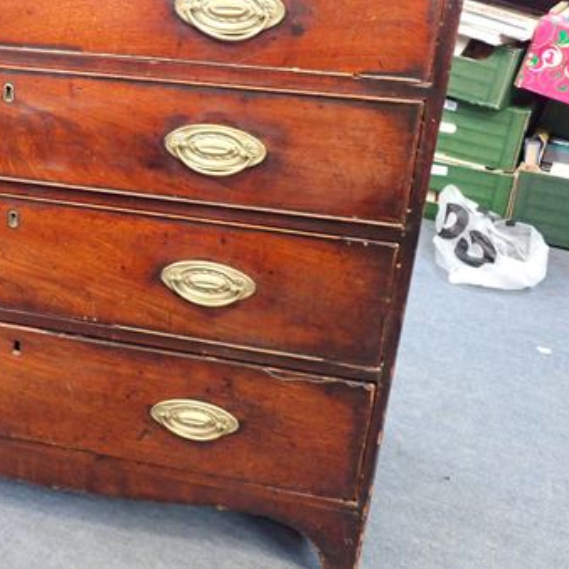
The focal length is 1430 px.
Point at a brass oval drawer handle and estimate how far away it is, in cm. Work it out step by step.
Location: (229, 10)
Edge pixels: (174, 5), (285, 14)
Size in the image = √((285 − 174)² + (14 − 5)²) = 111 px
True size ≈ 11.6 cm
Distance = focal length × true size / size in the image = 1430 × 11.6 / 111 = 149.4 cm
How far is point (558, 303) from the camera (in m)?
2.286
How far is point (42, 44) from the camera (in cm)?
155.1
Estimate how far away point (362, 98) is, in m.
1.490
